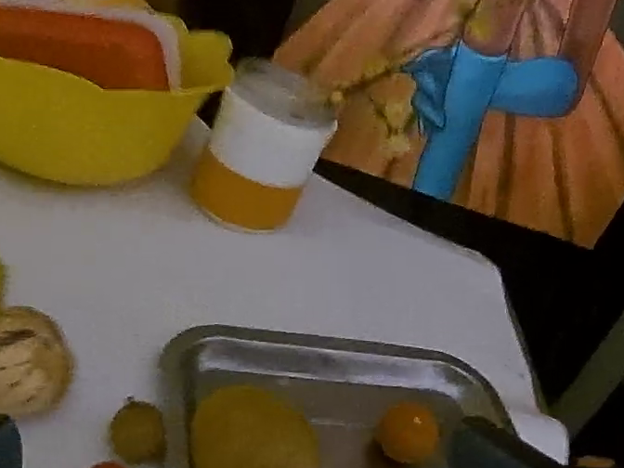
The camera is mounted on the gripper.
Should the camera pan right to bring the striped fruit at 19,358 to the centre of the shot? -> no
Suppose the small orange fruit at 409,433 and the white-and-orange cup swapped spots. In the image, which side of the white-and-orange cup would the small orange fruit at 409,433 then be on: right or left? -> left
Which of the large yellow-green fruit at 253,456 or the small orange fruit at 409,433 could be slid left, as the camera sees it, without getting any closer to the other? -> the large yellow-green fruit
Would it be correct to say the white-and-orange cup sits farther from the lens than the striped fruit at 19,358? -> yes
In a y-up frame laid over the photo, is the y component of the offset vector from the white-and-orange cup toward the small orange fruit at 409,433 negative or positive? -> negative
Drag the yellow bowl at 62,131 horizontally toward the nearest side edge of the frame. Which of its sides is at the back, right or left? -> right
